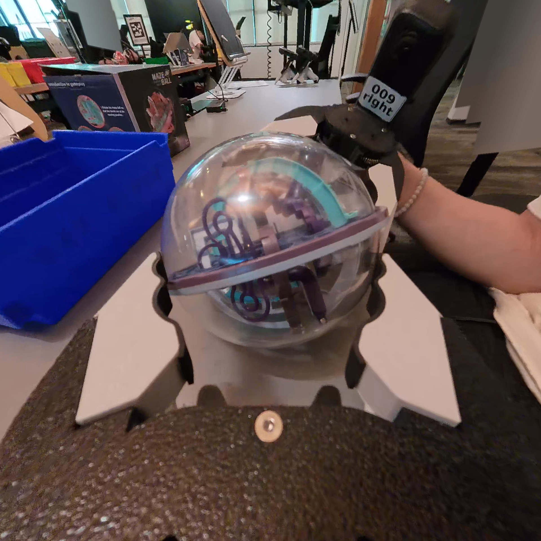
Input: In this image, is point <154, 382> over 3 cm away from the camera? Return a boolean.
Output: true
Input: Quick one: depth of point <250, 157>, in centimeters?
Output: Looks like 12.6 cm.
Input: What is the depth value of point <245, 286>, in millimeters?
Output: Estimated at 111 mm.
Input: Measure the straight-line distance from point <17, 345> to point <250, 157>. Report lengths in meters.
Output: About 0.283 m.
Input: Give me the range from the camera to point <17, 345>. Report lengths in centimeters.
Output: 21.8 cm.
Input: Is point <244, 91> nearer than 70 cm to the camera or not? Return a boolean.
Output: false
